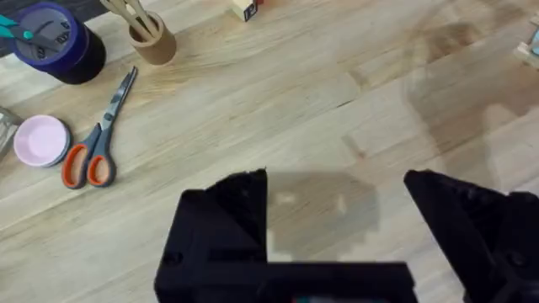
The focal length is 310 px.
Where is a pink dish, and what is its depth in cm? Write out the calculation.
Location: (42, 140)
Edges: (42, 114), (42, 167)
Apparent size = 167 - 114 = 53 px
True size ≈ 8.1 cm
Depth = focal length · true size / apparent size = 310 · 8.1 / 53 = 47.4 cm
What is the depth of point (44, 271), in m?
0.449
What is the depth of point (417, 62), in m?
0.489
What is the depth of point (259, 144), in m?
0.474
